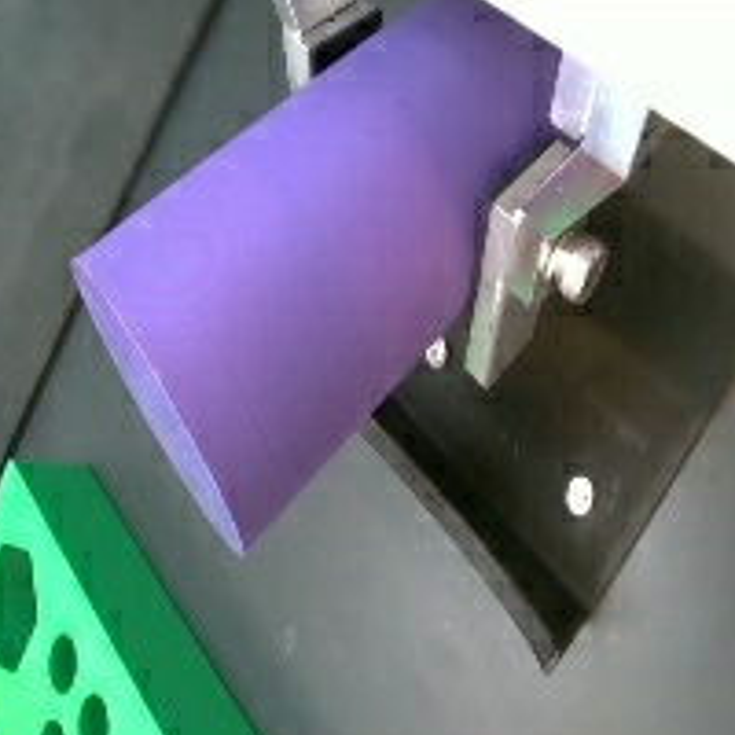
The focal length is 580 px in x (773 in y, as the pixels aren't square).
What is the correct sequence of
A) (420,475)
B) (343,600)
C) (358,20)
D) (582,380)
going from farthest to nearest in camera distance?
(343,600) > (582,380) > (420,475) > (358,20)

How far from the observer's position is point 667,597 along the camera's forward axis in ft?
0.692

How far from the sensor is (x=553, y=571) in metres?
0.224

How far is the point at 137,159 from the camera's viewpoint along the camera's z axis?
0.373m

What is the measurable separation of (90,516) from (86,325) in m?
0.105

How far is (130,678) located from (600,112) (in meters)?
0.264

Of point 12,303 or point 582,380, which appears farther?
point 12,303

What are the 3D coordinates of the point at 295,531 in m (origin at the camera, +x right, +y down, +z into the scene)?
(-0.036, 0.062, 0.290)

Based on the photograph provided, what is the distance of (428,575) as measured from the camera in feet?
0.839

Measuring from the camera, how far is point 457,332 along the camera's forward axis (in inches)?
10.10

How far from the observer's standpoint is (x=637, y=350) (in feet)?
0.719

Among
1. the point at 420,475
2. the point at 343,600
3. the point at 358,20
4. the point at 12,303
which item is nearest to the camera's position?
the point at 358,20

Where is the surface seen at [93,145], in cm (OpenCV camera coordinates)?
(-17.2, -10.5, 36.3)

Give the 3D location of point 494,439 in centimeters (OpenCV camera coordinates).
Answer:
(5.3, 2.3, 24.2)

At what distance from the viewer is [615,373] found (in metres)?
0.223

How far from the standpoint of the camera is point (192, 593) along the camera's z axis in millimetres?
316

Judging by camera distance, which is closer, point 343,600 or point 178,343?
point 178,343

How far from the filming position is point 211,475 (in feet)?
0.326

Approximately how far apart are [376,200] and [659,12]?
61mm

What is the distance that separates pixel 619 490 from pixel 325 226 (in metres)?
0.159

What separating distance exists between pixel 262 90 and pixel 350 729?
0.864ft

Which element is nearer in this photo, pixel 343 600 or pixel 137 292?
pixel 137 292

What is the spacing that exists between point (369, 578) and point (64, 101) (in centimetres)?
28.4
